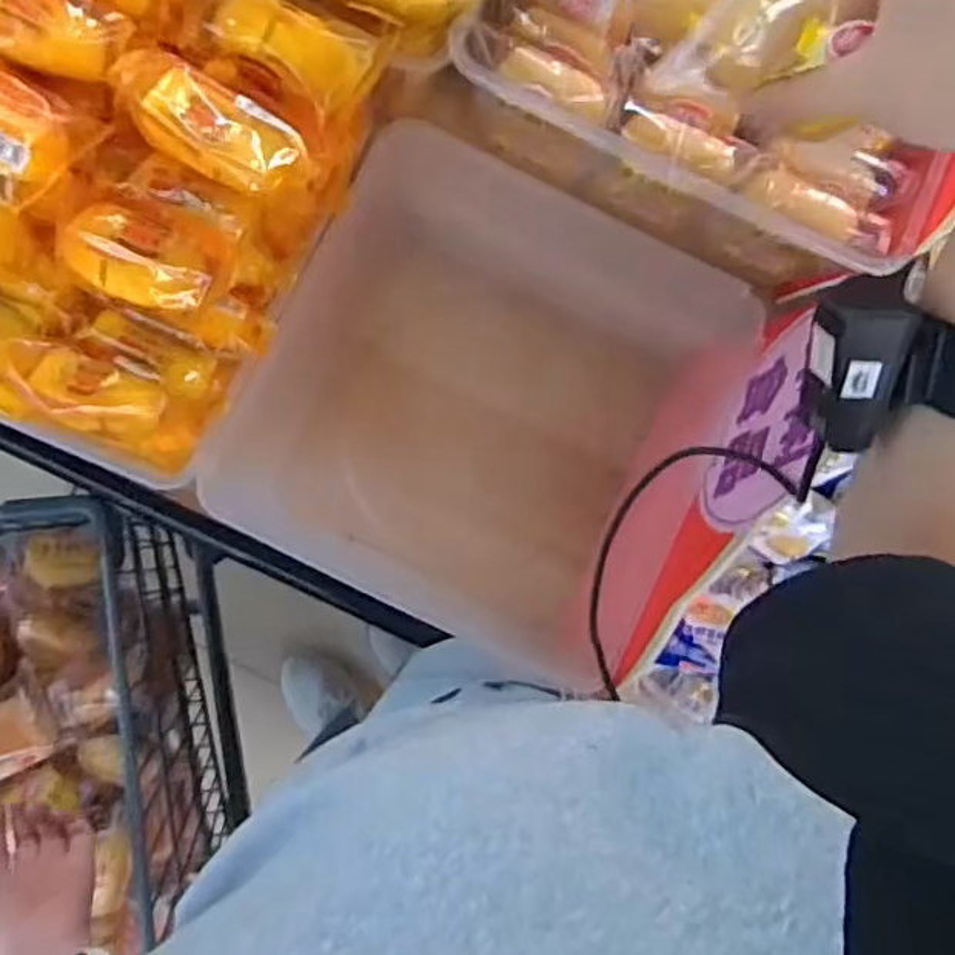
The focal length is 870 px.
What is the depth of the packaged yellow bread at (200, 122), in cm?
43.0
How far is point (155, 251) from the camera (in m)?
0.454
